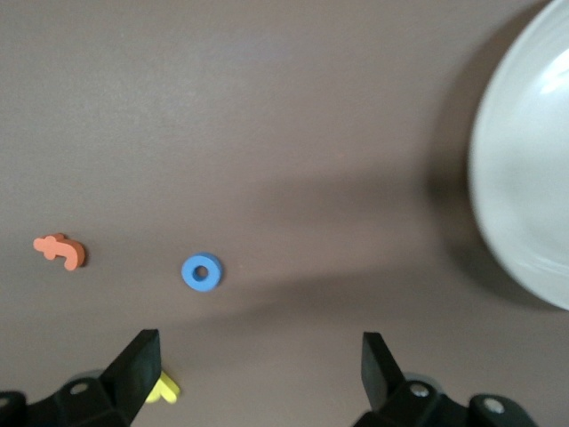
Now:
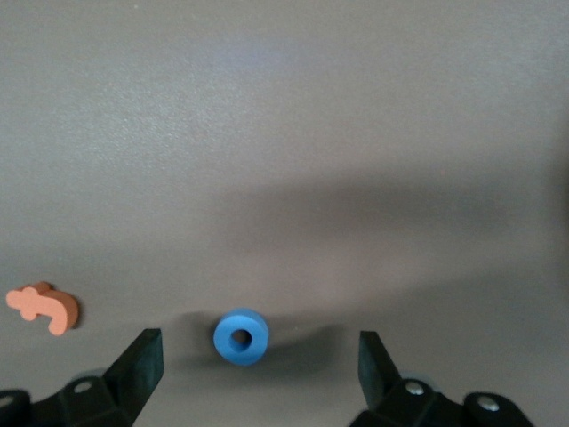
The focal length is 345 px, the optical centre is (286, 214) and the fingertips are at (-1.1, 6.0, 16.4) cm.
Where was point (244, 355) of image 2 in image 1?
[203, 284]
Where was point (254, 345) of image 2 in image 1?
[210, 277]
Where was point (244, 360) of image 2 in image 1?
[203, 287]
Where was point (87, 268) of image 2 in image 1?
[91, 223]
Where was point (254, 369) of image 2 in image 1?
[211, 295]
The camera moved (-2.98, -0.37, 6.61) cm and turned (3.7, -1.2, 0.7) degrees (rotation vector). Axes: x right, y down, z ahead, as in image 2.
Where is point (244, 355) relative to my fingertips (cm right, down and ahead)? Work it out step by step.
Match in image 1: (203, 284)
Lens distortion: small
Corrected for the turn = (203, 284) rotated by (-3.7, 1.2, -0.7) degrees = (210, 308)
Disparity in y = 308 - 355 = -47 px
Pixels from centre = 308 - 214 = 94 px
Depth = (focal length * move down - pixels from centre * move ahead) / disparity = (345 * (-0.37) - 94 * 6.61) / (-47) = (-127.65 - 621.34) / (-47) = -748.99 / (-47) = 15.9 cm
Right of the camera = (x - centre x) * depth / focal length = (244 - 286) * 15.9 / 345 = -1.9 cm
Down from the camera = (y - centre y) * depth / focal length = (355 - 214) * 15.9 / 345 = 6.5 cm
Offset = (right, down, depth) - fingertips = (-1.9, 6.5, 15.9) - (-1.1, 6.0, 16.4) = (-0.8, 0.5, -0.5) cm
Would closing now pinch that exact spot? yes
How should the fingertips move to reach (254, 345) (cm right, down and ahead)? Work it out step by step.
Match in image 1: (210, 277)
Lens distortion: small
Corrected for the turn = (210, 277) rotated by (-3.7, 1.2, -0.7) degrees = (217, 301)
Disparity in y = 301 - 345 = -44 px
Pixels from centre = 301 - 214 = 87 px
Depth = (focal length * move down - pixels from centre * move ahead) / disparity = (345 * (-0.37) - 87 * 6.61) / (-44) = (-127.65 - 575.07) / (-44) = -702.72 / (-44) = 16.0 cm
Right of the camera = (x - centre x) * depth / focal length = (254 - 286) * 16.0 / 345 = -1.5 cm
Down from the camera = (y - centre y) * depth / focal length = (345 - 214) * 16.0 / 345 = 6.1 cm
Offset = (right, down, depth) - fingertips = (-1.5, 6.1, 16.0) - (-1.1, 6.0, 16.4) = (-0.4, 0.1, -0.4) cm
Would closing now pinch that exact spot? yes
